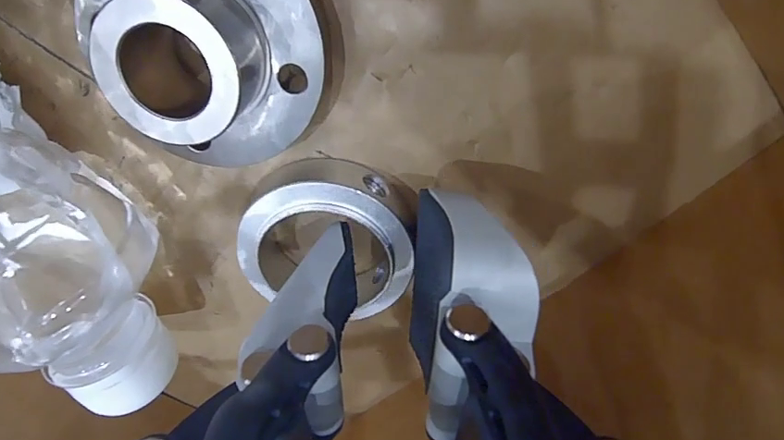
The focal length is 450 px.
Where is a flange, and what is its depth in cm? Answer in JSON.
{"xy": [197, 7], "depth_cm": 8.9}
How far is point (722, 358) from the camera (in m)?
0.108
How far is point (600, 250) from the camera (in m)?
0.148
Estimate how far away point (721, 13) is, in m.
0.107
